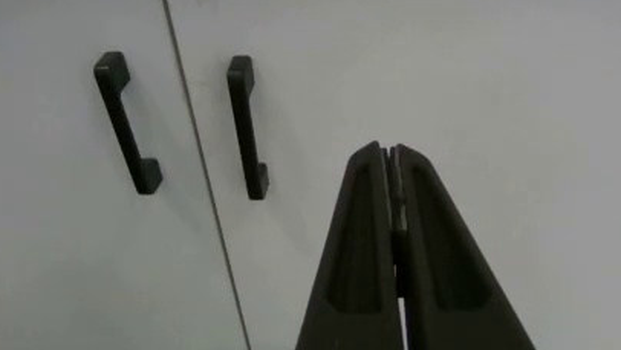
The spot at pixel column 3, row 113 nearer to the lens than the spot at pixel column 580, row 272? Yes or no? Yes
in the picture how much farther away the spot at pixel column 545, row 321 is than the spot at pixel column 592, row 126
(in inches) 6 inches
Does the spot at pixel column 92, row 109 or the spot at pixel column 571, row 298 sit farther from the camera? The spot at pixel column 571, row 298
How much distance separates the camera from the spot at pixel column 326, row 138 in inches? 14 inches
